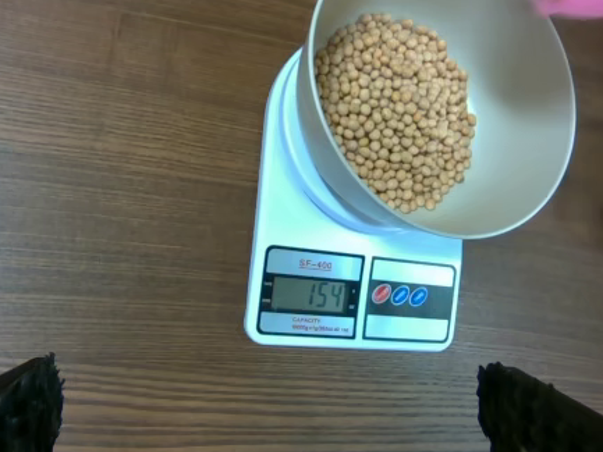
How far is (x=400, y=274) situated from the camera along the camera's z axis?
30.9cm

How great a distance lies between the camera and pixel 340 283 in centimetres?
29.5

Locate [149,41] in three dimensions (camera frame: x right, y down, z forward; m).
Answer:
(-0.099, -0.121, 0.290)

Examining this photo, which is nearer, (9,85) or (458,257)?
(9,85)

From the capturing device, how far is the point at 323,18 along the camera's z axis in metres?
0.24

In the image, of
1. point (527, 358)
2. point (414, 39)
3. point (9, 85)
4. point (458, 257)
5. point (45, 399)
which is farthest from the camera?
point (527, 358)

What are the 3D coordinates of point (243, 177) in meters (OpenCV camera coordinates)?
(-0.039, -0.032, 0.301)

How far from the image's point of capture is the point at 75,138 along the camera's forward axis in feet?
0.88

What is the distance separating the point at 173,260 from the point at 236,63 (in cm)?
14.1

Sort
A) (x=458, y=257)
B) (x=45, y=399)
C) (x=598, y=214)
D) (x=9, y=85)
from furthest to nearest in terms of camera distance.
(x=598, y=214) → (x=458, y=257) → (x=9, y=85) → (x=45, y=399)

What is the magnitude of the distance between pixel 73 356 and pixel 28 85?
0.16m

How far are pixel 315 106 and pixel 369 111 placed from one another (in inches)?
2.99

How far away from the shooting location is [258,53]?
0.32 metres

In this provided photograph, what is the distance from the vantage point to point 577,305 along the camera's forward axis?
1.274 feet

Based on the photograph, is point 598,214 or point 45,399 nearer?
point 45,399

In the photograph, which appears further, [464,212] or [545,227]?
[545,227]

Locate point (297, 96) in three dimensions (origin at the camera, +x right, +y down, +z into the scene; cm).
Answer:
(-0.3, -6.8, 23.8)

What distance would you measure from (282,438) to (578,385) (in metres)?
0.26

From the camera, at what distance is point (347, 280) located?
297 mm

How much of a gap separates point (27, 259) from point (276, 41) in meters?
0.22

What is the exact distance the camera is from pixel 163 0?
29.6cm

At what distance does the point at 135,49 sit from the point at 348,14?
0.14 metres

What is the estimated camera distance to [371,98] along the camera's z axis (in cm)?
27.4
